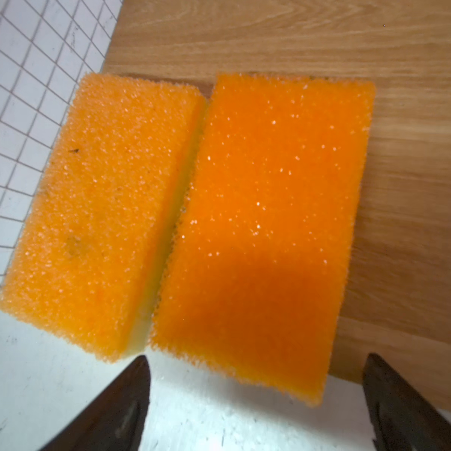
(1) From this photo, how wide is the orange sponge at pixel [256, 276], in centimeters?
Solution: 6.6
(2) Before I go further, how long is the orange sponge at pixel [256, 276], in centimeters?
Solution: 11.2
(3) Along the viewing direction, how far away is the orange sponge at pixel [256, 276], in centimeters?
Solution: 9.5
